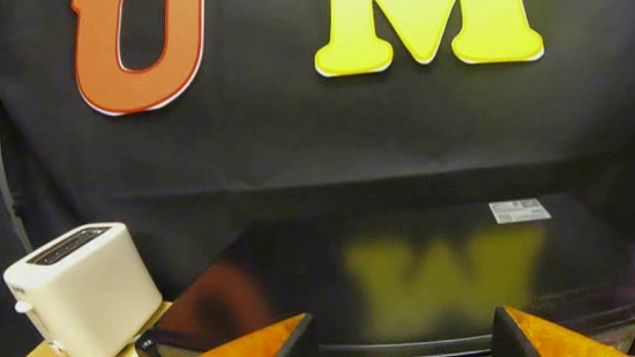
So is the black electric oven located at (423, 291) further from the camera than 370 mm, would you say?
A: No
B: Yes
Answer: A
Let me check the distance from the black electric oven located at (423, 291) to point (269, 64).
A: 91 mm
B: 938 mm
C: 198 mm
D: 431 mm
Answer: D
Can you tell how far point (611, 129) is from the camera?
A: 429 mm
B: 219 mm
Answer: A
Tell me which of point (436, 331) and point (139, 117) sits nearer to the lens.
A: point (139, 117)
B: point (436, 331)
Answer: B
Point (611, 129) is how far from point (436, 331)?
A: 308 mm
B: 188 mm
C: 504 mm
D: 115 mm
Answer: C
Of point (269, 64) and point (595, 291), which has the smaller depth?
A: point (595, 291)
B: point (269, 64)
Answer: A
